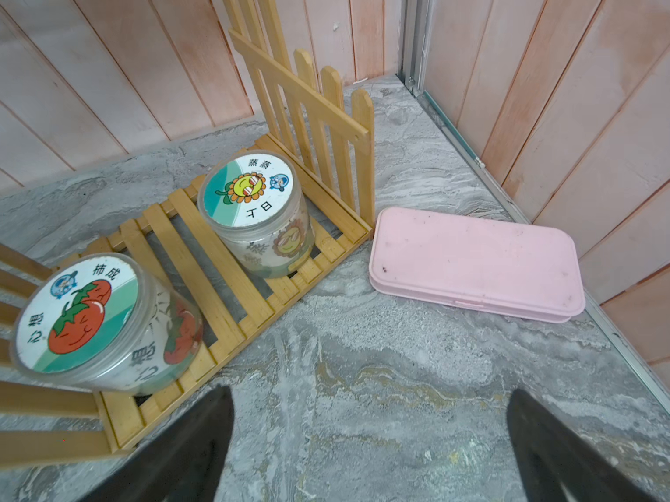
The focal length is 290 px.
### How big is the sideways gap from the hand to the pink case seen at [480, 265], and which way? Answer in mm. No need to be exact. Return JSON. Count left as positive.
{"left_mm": -109}

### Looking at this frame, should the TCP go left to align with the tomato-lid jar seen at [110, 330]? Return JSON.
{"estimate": true}

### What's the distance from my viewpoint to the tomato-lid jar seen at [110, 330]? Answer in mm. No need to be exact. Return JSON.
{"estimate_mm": 192}

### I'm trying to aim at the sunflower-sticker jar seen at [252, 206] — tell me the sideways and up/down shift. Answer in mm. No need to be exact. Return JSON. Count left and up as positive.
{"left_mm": 96, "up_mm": 2}

